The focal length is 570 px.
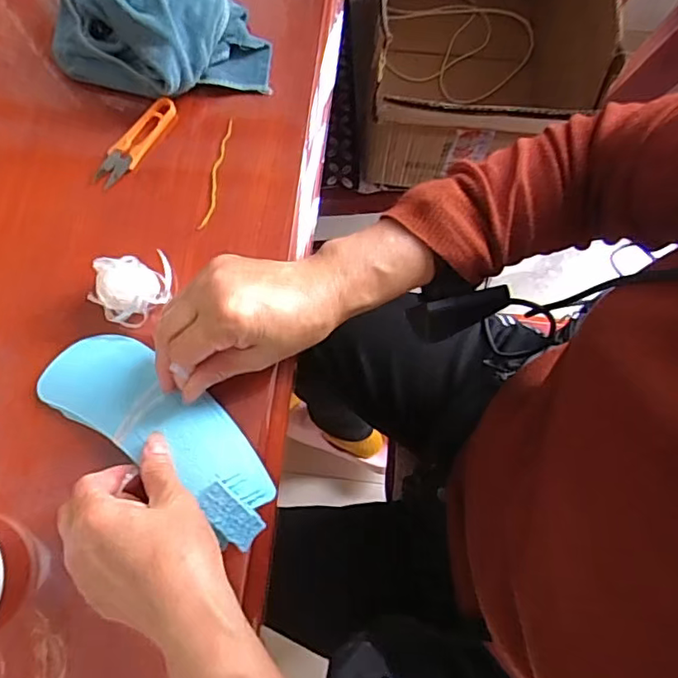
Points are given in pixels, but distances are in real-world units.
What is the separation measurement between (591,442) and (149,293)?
30.3 centimetres

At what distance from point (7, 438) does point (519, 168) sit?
40.0 centimetres

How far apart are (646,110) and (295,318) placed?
9.73 inches

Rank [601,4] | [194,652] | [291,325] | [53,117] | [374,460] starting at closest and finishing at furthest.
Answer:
1. [194,652]
2. [291,325]
3. [53,117]
4. [601,4]
5. [374,460]

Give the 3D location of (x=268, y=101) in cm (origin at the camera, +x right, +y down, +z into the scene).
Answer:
(-5.9, -20.0, 46.9)

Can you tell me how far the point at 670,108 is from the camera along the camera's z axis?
1.090 ft

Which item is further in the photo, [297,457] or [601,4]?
[297,457]

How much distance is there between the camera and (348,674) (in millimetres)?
283

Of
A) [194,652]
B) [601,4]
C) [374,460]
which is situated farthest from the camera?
[374,460]

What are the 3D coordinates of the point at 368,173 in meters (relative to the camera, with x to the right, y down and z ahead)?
(0.038, -0.216, 0.732)

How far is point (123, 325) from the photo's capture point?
1.359 ft

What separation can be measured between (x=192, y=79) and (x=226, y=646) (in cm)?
40.9

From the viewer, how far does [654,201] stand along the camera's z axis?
32.4cm

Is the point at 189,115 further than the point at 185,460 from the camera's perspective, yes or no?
Yes

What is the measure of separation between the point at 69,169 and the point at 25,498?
0.847ft

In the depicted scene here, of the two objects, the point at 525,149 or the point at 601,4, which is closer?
the point at 525,149

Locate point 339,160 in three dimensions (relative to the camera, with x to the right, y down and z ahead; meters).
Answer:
(0.000, -0.240, 0.753)

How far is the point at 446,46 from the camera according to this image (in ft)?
2.595

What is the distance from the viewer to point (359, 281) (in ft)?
1.204

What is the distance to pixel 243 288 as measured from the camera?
0.337 metres

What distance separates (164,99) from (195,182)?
0.265ft

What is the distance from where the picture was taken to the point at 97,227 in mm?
434

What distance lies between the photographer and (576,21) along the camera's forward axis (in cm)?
80.8
